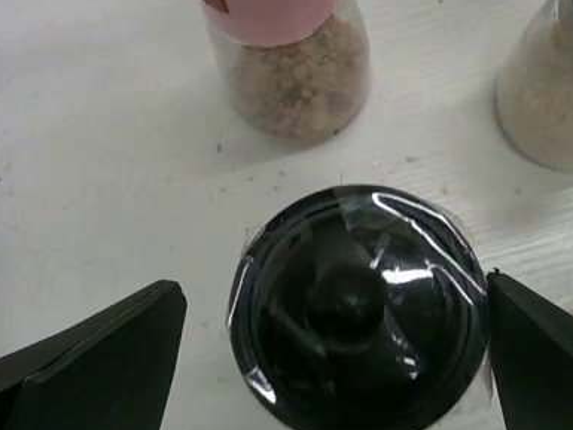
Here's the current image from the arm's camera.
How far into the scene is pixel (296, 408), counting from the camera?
132 millimeters

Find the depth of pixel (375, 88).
262 millimeters

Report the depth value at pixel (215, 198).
263 millimeters

